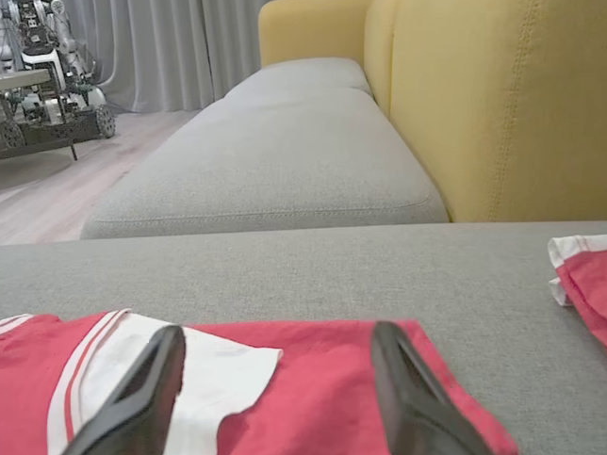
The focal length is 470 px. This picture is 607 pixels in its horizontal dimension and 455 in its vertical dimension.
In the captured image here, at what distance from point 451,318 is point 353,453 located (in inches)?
5.26

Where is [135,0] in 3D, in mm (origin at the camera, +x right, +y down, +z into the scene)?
(-1219, -1651, 3456)

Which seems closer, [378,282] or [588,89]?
[378,282]

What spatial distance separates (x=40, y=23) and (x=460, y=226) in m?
2.864

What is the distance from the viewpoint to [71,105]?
278.1cm

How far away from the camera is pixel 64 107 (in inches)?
108.00

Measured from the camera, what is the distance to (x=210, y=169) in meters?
0.750

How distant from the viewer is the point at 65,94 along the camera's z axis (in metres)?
2.739

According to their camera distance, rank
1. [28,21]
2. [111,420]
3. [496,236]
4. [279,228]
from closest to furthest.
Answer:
[111,420]
[496,236]
[279,228]
[28,21]

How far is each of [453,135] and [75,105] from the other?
2.699 m

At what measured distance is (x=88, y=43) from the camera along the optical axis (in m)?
3.604

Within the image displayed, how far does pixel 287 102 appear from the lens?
126.2 centimetres

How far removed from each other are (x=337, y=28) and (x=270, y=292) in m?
2.505

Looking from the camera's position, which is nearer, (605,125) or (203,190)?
(605,125)

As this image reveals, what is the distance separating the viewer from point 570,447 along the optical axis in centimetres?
22.4

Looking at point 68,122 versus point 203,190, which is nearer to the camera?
point 203,190

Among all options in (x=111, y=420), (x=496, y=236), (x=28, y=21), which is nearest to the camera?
(x=111, y=420)

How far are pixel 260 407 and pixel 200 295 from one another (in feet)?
0.470

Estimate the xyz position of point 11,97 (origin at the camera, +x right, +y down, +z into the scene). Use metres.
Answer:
(-1.713, -0.768, 2.706)

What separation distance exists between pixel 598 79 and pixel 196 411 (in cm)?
51.3

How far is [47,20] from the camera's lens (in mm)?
2601

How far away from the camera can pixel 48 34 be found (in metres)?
2.595

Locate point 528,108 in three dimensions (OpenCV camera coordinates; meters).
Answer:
(0.243, -0.127, 0.535)
